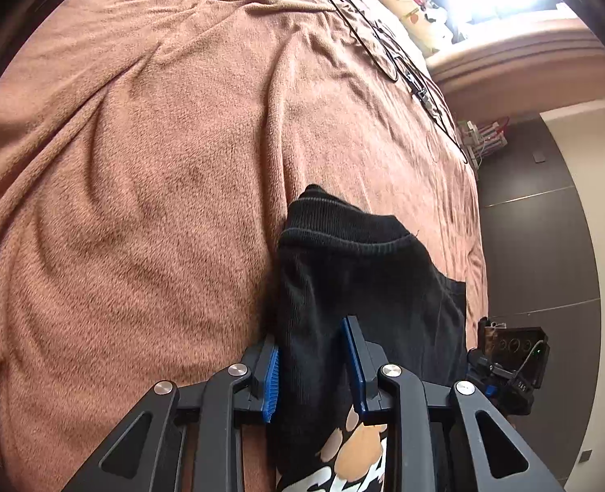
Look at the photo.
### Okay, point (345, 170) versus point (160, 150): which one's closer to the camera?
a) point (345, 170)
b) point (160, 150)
b

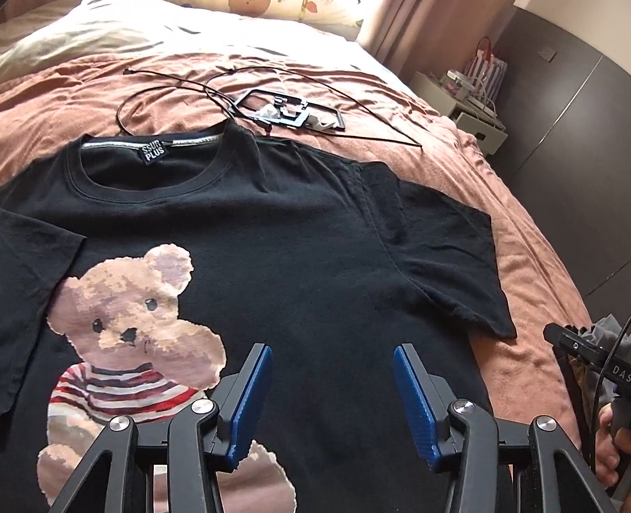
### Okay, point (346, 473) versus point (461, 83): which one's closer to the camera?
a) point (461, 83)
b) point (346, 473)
b

